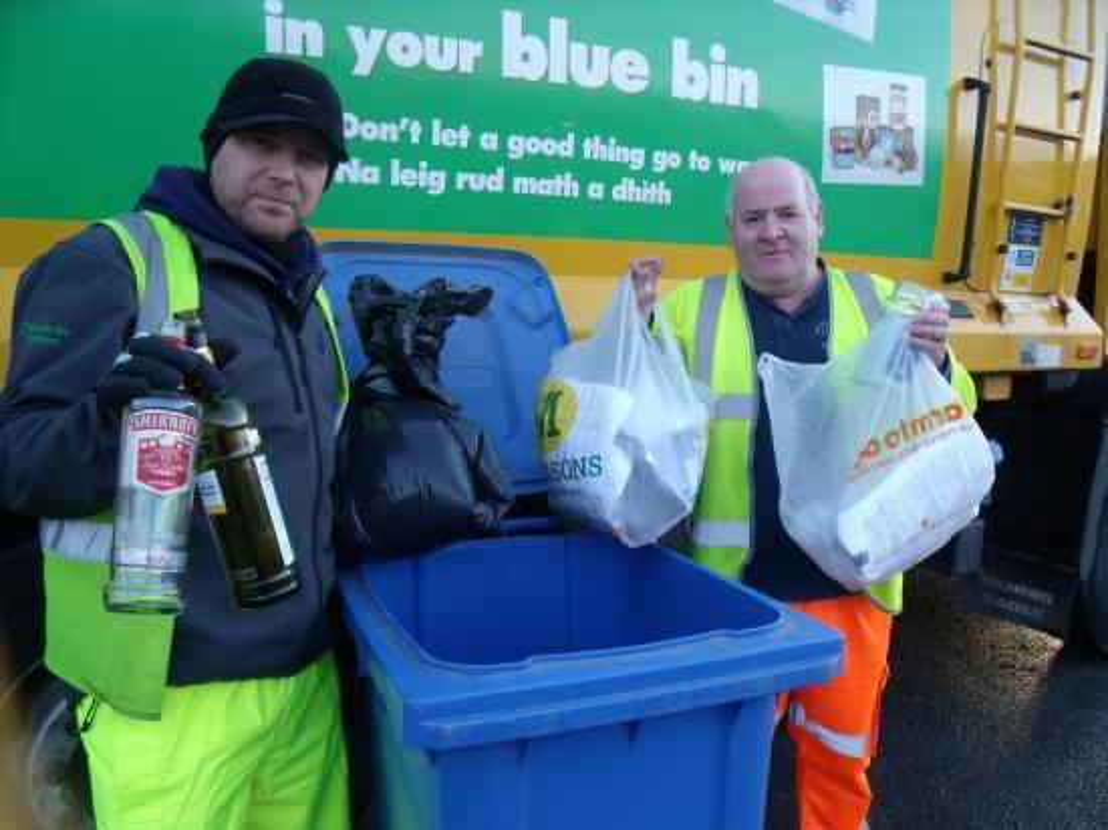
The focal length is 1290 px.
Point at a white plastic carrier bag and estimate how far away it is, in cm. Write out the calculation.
Pixel: (873, 456)
Endpoints: (851, 349), (899, 571)
Size in pixels = √((899 − 851)² + (571 − 349)²) = 227 px
Real size ≈ 35.6 cm
Depth = focal length × real size ÷ size in pixels = 1290 × 35.6 ÷ 227 = 202.3 cm
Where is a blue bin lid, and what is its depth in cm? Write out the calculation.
Pixel: (474, 343)
Endpoints: (329, 242), (544, 474)
Size in pixels = √((544 − 329)² + (474 − 242)²) = 316 px
Real size ≈ 59.5 cm
Depth = focal length × real size ÷ size in pixels = 1290 × 59.5 ÷ 316 = 242.9 cm
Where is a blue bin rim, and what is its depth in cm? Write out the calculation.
Pixel: (581, 675)
Endpoints: (375, 679), (839, 659)
Size in pixels = √((839 − 375)² + (679 − 659)²) = 464 px
Real size ≈ 55.0 cm
Depth = focal length × real size ÷ size in pixels = 1290 × 55.0 ÷ 464 = 152.9 cm
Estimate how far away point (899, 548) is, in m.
2.007
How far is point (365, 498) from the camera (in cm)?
187.6
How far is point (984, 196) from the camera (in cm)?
311.6
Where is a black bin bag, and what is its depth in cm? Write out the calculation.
Pixel: (411, 432)
Endpoints: (407, 293), (413, 552)
Size in pixels = √((413 − 407)² + (552 − 293)²) = 259 px
Real size ≈ 39.1 cm
Depth = focal length × real size ÷ size in pixels = 1290 × 39.1 ÷ 259 = 194.7 cm
